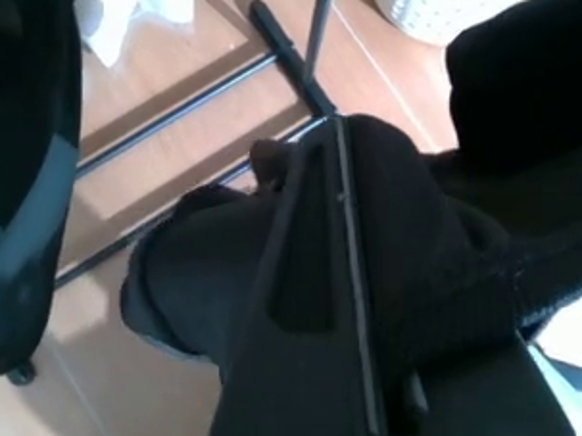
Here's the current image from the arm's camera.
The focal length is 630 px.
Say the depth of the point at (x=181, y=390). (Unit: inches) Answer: 46.7 inches
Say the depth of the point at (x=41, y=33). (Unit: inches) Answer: 17.2 inches
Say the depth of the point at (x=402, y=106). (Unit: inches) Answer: 50.1 inches
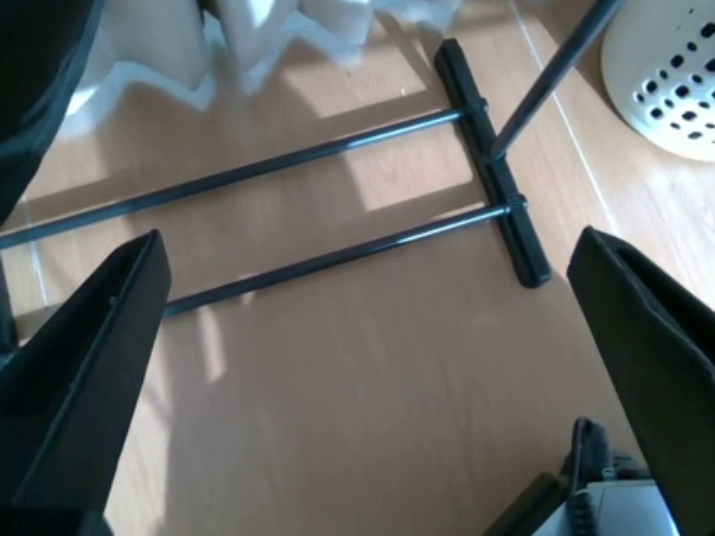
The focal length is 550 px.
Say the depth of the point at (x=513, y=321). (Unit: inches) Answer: 31.3 inches
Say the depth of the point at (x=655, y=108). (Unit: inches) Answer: 31.6 inches
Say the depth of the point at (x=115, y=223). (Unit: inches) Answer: 31.0 inches
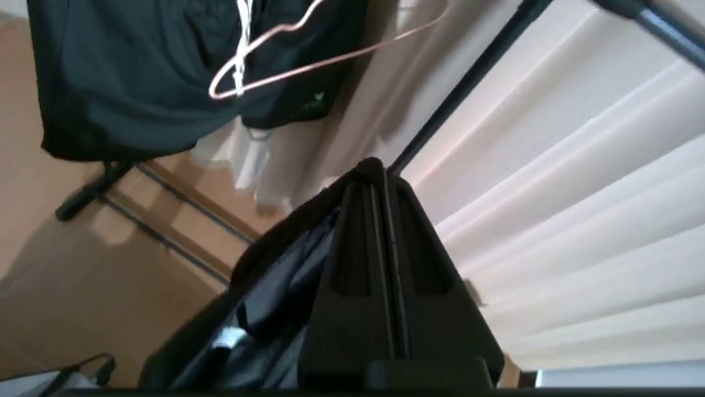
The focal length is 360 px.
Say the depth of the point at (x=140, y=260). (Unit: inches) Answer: 45.3 inches
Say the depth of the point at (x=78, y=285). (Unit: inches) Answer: 41.7 inches
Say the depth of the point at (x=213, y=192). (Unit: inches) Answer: 53.1 inches
